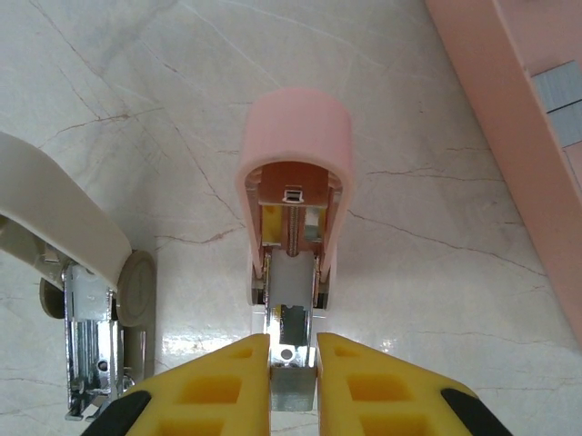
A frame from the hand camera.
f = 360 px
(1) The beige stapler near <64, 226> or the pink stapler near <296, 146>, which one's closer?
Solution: The pink stapler.
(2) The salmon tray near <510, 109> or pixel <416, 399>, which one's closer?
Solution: Pixel <416, 399>.
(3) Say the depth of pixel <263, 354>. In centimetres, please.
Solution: I'd estimate 7.8 cm.
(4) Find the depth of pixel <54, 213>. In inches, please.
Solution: Approximately 3.2 in.
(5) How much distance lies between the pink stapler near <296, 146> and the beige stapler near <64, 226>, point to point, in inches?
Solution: About 2.4 in.
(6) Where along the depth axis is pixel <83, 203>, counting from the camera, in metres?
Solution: Its depth is about 0.093 m.
